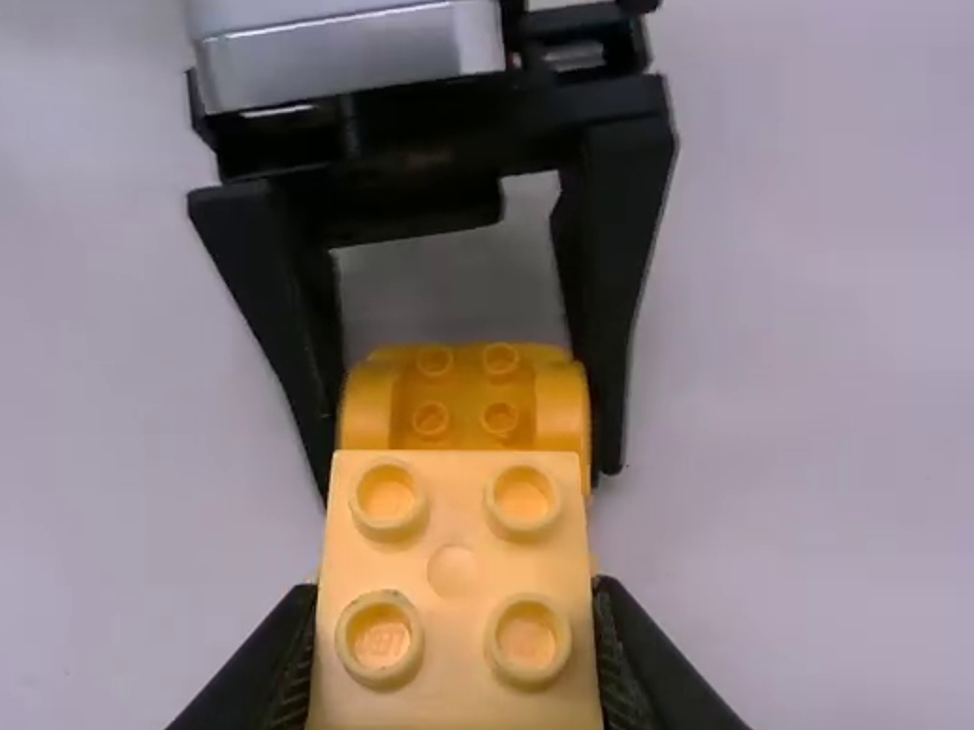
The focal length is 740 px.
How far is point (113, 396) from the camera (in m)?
0.211
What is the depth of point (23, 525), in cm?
18.9
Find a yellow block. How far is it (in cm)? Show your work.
Pixel: (454, 646)
Edge pixels: (316, 623), (591, 623)
Size in the image = 591 - 316 = 275 px
Physical size ~ 3.1 cm
Depth = focal length * physical size / size in the image = 740 * 3.1 / 275 = 8.3 cm
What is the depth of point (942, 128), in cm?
26.0
